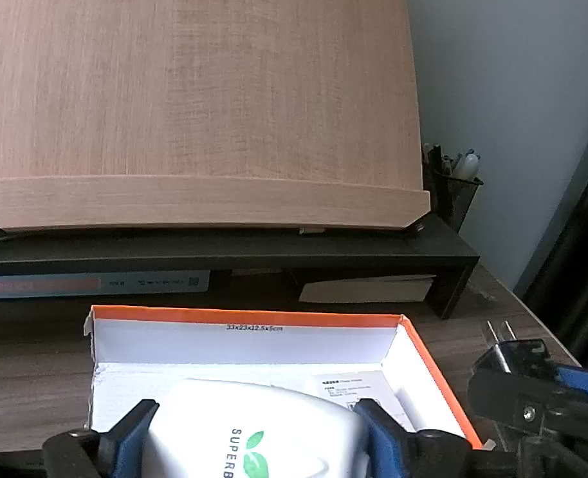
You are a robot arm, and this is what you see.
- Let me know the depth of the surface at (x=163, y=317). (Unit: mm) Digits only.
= 295
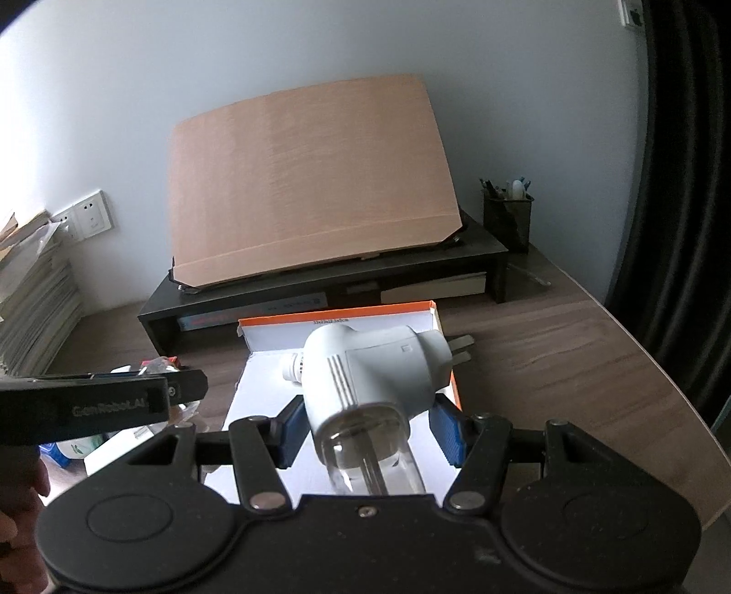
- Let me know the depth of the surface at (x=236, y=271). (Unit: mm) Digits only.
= 390
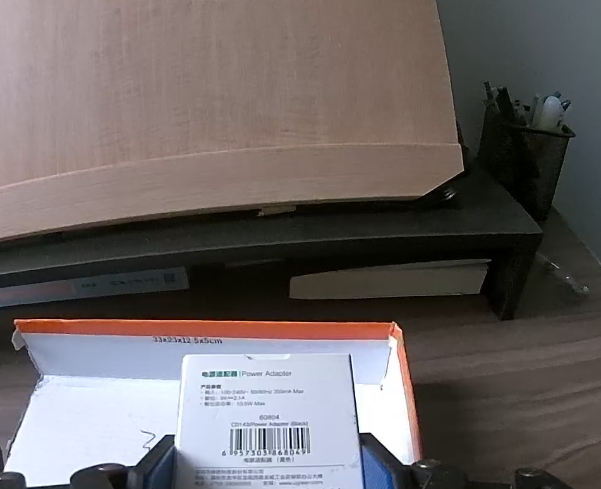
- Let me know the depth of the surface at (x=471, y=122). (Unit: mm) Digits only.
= 459
